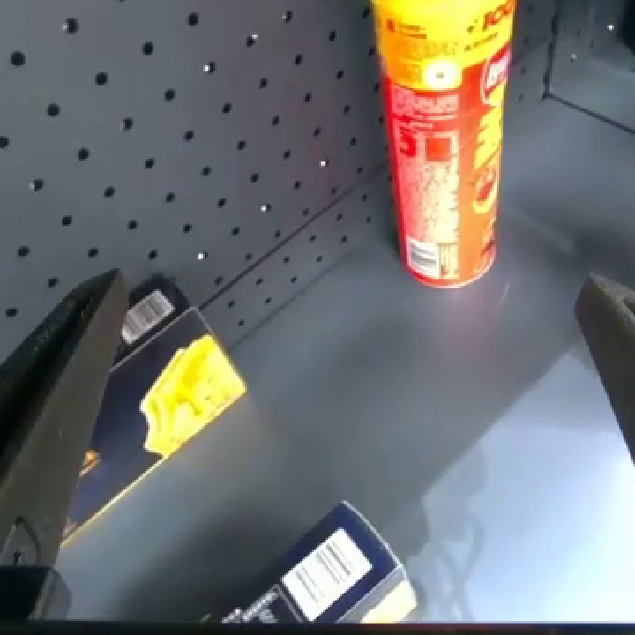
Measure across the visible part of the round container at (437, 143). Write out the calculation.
True size ≈ 6.6 cm
Edges: (390, 143), (501, 143)
Size in the image = 501 − 390 = 111 px
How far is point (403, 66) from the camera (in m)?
0.310
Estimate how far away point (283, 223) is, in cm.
38.6
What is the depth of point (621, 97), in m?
0.468
